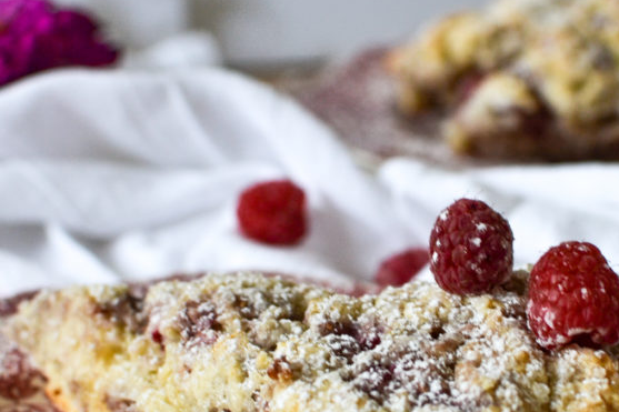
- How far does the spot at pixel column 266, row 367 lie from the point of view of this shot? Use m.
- Roughly 0.350m.
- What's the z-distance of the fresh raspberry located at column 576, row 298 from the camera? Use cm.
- Roughly 34.6cm.
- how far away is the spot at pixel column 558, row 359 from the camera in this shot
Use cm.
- That's 35.0cm.
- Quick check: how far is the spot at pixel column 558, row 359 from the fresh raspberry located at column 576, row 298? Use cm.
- roughly 1.3cm
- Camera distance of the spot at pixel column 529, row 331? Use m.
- Close to 0.355m.
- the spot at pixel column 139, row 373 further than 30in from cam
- Nope.
